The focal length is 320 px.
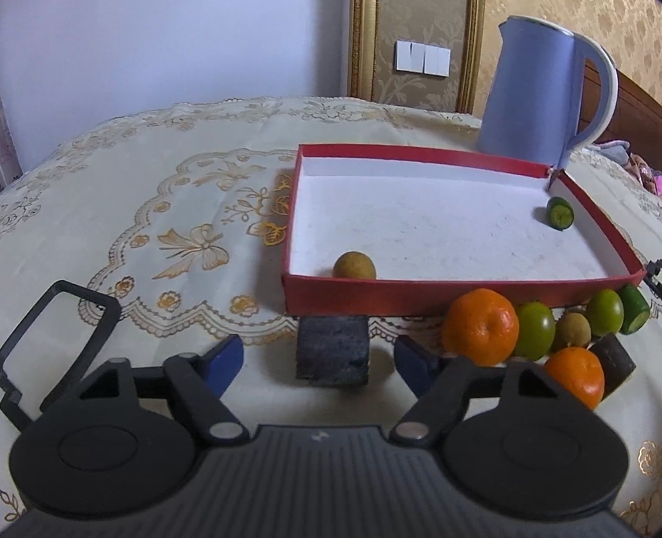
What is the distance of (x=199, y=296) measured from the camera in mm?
192

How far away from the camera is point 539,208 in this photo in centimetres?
29.6

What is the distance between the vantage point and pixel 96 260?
0.21 metres

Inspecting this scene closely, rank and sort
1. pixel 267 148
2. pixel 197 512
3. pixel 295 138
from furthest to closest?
pixel 295 138
pixel 267 148
pixel 197 512

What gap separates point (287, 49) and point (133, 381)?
94.4 cm

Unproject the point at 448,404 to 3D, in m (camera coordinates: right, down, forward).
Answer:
(0.030, 0.034, 0.072)

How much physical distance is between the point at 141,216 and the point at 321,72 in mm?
778

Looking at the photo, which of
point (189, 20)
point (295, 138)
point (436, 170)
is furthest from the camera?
point (189, 20)

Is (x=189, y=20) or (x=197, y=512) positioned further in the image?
(x=189, y=20)

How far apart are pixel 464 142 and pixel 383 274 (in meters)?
0.35

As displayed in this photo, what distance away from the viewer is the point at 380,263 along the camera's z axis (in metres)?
0.22

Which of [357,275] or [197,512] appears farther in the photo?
[357,275]

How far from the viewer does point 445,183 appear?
0.31m

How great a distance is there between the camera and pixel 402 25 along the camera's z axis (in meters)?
0.67

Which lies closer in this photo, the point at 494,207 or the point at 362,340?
the point at 362,340

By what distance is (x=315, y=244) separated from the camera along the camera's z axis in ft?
0.77

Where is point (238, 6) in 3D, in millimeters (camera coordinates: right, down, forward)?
(-250, -731, 629)

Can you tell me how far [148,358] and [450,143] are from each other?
1.513 ft

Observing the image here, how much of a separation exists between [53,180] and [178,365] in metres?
0.49

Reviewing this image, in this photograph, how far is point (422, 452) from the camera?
0.05m

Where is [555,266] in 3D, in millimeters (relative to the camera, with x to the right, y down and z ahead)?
(199, -1, 229)

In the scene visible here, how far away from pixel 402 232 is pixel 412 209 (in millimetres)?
38

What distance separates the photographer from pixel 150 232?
0.791 feet
